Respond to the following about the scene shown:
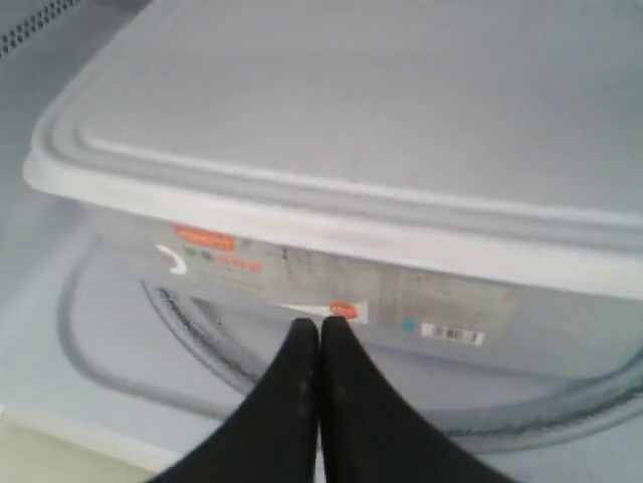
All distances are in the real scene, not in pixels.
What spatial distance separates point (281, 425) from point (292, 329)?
0.04 metres

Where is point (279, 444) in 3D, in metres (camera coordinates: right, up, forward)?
(-0.005, -0.030, 0.067)

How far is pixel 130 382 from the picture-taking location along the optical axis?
0.531 feet

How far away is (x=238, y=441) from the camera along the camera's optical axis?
0.07 m

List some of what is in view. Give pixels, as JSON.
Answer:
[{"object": "shallow translucent-white plastic container", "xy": [383, 111]}]

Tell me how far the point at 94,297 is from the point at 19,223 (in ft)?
0.15

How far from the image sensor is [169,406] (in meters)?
0.15

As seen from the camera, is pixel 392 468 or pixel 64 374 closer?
pixel 392 468

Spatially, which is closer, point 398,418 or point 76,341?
point 398,418

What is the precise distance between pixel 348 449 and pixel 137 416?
11.0 centimetres

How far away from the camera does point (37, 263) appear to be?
0.20 meters

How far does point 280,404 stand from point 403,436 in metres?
0.02

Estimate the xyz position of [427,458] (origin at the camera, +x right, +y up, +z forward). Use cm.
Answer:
(1.4, -3.1, 6.4)

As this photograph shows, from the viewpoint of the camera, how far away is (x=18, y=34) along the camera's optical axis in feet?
0.69

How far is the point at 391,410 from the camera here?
7.8cm

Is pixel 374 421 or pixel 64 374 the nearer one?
pixel 374 421

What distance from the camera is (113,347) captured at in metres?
0.17

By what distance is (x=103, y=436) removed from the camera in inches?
6.04
